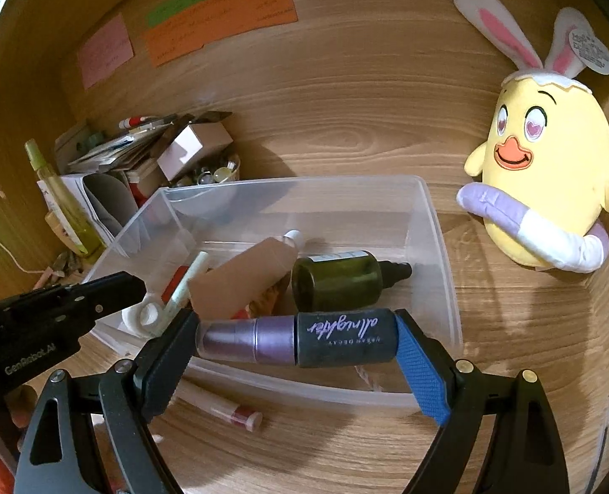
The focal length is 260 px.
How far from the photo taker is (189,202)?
24.6 centimetres

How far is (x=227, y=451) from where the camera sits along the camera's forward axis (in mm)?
127

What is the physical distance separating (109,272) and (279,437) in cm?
19.0

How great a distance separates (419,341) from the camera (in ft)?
0.281

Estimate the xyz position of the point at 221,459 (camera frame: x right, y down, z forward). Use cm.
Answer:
(-5.3, 14.3, 12.3)

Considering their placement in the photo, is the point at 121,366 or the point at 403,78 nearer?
the point at 121,366

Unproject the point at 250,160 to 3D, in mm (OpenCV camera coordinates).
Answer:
(-73, -119, 335)

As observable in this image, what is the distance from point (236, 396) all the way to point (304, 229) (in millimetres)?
158

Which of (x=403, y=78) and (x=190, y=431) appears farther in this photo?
(x=403, y=78)

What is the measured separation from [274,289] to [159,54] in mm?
341

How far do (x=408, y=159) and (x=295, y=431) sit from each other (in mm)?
299

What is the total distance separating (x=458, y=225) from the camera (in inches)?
9.51

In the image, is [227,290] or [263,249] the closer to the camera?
[227,290]

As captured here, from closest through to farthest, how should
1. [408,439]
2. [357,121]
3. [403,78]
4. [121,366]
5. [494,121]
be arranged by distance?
[121,366], [408,439], [494,121], [403,78], [357,121]

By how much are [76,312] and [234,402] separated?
0.120 meters

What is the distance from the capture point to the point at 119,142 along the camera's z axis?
22.9cm

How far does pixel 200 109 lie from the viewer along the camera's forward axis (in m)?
0.292

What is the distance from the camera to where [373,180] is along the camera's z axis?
19.3cm

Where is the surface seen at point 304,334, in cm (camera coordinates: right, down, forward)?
(0.0, 3.5, 10.0)

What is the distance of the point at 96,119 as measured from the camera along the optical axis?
0.317m

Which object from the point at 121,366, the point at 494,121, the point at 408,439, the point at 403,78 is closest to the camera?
the point at 121,366

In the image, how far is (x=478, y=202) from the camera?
169mm

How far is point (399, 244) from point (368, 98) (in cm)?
16.3
